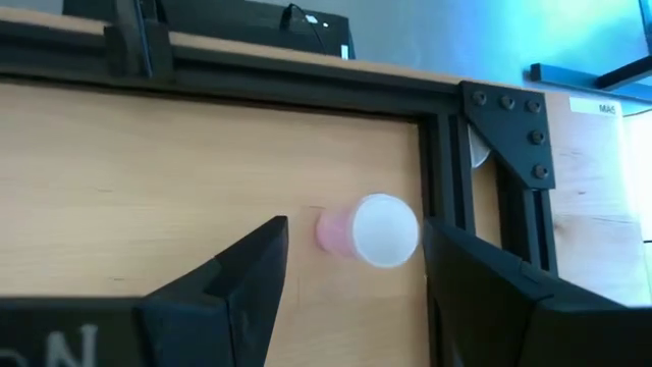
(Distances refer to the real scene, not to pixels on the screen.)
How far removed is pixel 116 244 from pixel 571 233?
27.4cm

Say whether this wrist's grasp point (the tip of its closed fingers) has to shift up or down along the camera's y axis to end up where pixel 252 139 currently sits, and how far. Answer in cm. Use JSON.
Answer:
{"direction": "up", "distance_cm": 4.2}

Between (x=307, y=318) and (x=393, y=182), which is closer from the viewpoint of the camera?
(x=307, y=318)

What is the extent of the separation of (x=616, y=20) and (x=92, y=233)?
7.196 ft

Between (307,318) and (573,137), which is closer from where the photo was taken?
(307,318)

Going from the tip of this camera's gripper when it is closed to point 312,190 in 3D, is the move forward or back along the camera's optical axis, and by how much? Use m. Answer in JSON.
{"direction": "forward", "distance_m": 0.076}

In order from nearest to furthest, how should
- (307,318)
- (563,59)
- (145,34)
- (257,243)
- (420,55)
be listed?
(257,243), (145,34), (307,318), (420,55), (563,59)

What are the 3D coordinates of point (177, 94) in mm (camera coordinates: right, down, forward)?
(-77, -47, 173)

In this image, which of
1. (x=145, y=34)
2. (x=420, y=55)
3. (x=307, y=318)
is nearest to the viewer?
(x=145, y=34)

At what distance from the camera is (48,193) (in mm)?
148

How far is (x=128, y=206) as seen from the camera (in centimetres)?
15.7

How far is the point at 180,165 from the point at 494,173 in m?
0.19

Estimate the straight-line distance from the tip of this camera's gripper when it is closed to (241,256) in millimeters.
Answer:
43

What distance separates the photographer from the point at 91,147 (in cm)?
15.7

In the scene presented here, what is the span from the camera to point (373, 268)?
186 mm

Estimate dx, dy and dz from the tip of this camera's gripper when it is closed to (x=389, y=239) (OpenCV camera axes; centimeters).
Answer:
(1.4, 0.2, 1.4)

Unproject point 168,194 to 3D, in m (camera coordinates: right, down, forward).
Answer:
(-0.077, 0.006, 0.163)

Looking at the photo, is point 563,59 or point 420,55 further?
point 563,59

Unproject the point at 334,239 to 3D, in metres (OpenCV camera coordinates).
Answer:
(0.005, 0.026, 0.152)

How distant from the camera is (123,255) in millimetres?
152

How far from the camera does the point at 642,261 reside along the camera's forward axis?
0.24 m

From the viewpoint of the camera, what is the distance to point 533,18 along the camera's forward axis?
4.520 feet

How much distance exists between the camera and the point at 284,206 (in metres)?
0.18

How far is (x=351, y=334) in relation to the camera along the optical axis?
17.5 cm

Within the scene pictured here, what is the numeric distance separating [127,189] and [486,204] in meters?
0.21

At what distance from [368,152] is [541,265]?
0.413 ft

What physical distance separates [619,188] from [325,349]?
0.25 meters
